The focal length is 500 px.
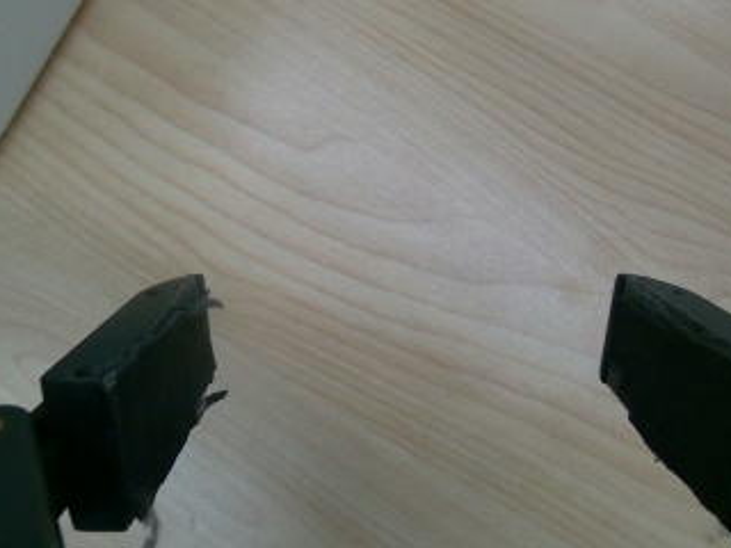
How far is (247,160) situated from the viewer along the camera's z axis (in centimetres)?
17.8

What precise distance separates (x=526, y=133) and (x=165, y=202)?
133mm

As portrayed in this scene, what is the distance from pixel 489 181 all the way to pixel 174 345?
0.133 metres

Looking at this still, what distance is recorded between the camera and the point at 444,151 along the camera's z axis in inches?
7.08

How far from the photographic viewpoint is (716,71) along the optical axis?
7.24 inches

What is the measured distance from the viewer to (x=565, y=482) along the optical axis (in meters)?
0.176

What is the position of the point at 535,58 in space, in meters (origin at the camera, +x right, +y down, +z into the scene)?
(0.063, -0.080, 0.182)

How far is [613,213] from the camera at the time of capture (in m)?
0.181

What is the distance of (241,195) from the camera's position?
0.177 meters

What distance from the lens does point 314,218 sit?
0.583ft

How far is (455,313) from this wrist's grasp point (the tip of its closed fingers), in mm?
70

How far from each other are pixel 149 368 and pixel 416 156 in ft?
0.430

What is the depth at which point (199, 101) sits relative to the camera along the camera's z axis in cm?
17.9

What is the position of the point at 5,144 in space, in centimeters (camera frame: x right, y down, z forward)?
(-12.8, -4.6, 17.6)

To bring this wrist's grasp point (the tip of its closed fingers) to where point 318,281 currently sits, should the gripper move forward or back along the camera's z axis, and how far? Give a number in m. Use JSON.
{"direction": "forward", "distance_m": 0.064}

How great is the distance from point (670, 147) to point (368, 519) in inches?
6.84

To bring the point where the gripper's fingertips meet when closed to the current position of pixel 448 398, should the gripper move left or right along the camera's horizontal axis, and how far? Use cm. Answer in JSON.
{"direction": "right", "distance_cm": 2.0}

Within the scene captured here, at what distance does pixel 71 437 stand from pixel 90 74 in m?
0.159

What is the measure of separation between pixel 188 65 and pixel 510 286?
0.141 m

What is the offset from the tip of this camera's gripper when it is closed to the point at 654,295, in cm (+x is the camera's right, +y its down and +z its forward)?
(3.9, -0.3, -3.0)

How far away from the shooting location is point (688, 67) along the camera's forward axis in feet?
0.603

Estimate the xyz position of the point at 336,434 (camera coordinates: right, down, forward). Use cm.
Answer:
(-1.0, 5.7, 17.4)
